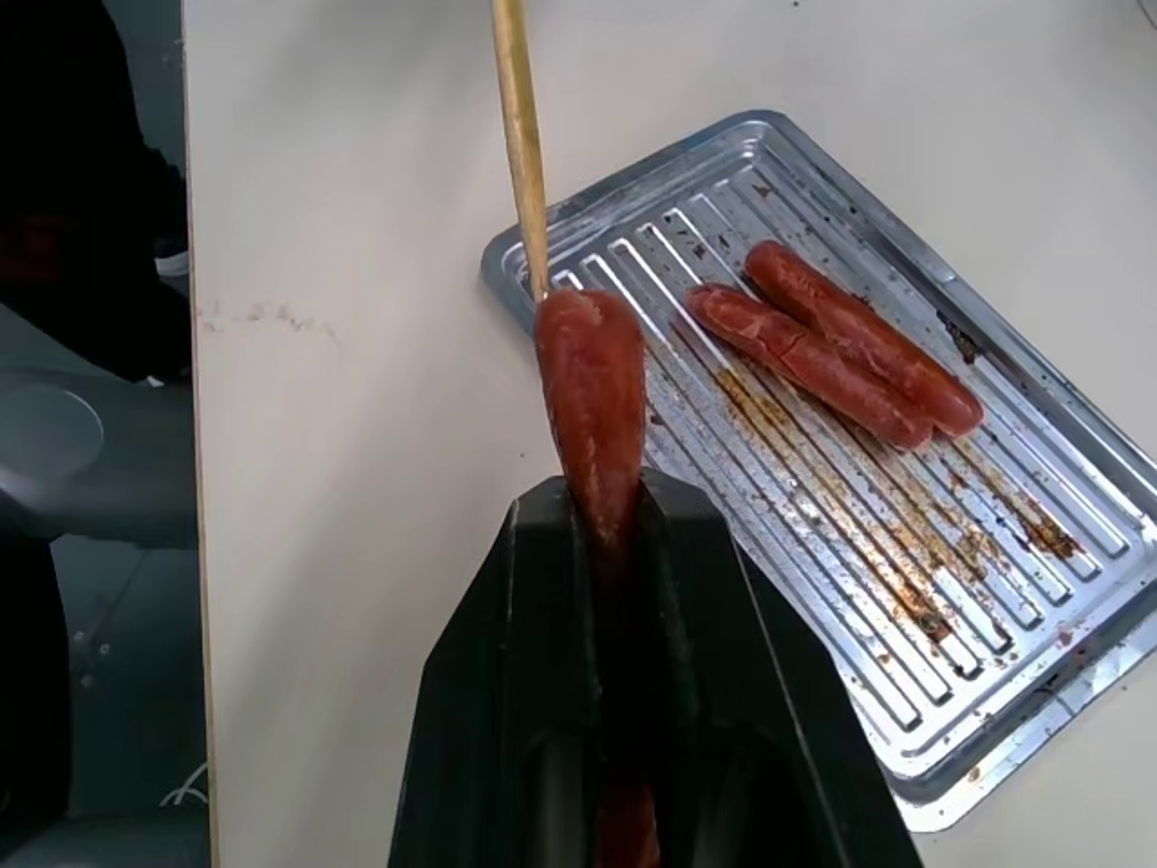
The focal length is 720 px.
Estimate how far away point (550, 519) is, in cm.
8.0
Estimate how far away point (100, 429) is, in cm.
38.7
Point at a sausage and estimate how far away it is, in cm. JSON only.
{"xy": [785, 279], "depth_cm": 24.2}
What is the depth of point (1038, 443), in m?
0.235
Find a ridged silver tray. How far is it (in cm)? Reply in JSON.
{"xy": [973, 574], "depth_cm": 22.2}
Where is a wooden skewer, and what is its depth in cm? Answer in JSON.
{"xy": [519, 118], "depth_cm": 11.3}
